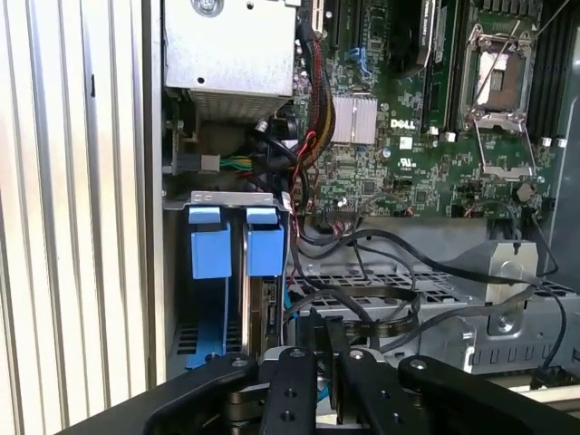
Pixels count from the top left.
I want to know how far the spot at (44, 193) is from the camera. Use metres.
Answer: Approximately 0.311 m.
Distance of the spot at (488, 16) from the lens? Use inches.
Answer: Looks like 14.0 in.
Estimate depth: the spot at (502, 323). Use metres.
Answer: Its depth is about 0.320 m.
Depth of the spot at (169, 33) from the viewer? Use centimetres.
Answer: I'd say 16.6 cm.
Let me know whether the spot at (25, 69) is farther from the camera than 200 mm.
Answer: Yes
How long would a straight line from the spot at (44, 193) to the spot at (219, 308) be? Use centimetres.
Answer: Roughly 18.3 cm in a straight line.
